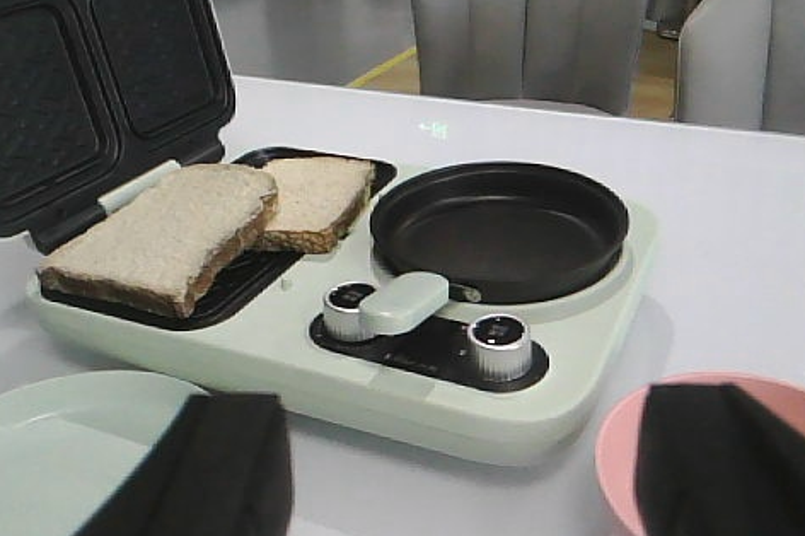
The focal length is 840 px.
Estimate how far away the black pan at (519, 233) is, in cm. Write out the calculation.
Actual span ≈ 15.6 cm
Edges: (372, 233), (625, 233)
Apparent span = 625 − 372 = 253 px
Distance from the camera = focal length × actual span / apparent span = 840 × 15.6 / 253 = 51.8 cm
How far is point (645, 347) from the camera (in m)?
0.538
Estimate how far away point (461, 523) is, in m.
0.415
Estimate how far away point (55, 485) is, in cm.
44.2
